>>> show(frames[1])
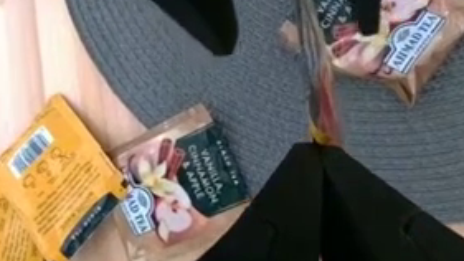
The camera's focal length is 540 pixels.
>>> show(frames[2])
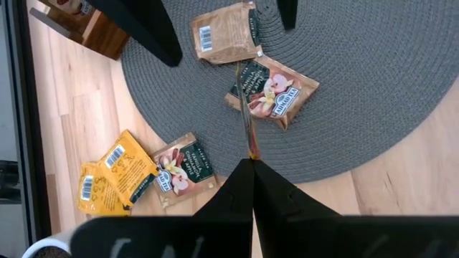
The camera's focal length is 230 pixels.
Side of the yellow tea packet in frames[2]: left.
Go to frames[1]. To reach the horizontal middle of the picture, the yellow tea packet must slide right.
